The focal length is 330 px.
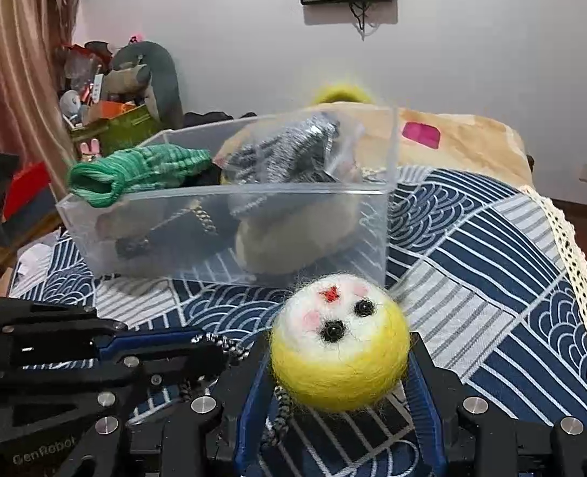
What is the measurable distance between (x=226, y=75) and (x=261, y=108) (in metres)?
0.263

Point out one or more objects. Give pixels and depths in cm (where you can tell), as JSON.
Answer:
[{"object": "beige blanket", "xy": [459, 140], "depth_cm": 65.6}, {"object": "clear plastic bin", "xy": [292, 249]}]

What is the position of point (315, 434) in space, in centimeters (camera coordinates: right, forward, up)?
(0.7, 12.4, -8.2)

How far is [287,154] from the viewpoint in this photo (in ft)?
0.570

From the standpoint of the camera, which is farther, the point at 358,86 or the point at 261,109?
the point at 261,109

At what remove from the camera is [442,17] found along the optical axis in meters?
1.083

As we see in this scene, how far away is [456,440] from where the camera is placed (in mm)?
61

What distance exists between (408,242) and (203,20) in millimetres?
1725

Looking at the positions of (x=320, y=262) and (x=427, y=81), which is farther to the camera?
(x=427, y=81)

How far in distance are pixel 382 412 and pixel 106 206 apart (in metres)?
0.202

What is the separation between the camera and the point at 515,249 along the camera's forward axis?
0.573 ft

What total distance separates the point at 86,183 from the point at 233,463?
21.6cm

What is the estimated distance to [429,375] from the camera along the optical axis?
0.084m

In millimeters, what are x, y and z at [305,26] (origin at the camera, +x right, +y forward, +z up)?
(25, 1305, 964)

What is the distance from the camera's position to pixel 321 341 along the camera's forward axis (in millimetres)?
96

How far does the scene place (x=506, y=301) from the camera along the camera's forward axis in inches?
5.74

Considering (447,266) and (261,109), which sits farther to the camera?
(261,109)

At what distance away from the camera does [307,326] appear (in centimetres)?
10.0
